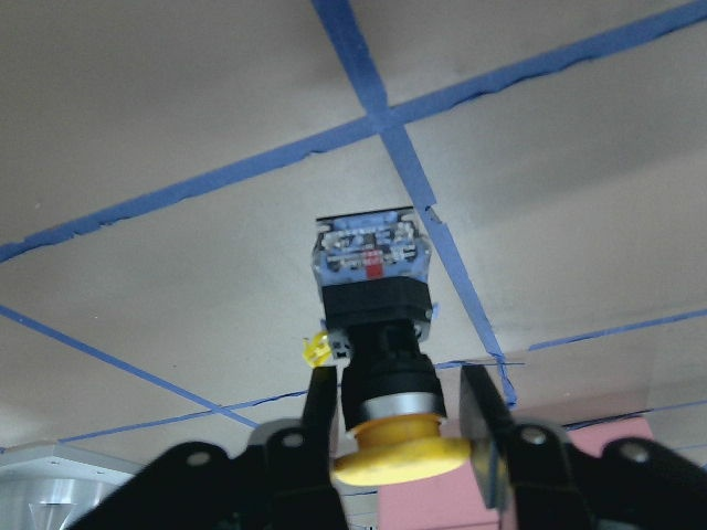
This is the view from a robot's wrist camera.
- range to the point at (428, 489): 0.598m
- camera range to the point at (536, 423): 0.112m
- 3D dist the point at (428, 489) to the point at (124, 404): 0.355m
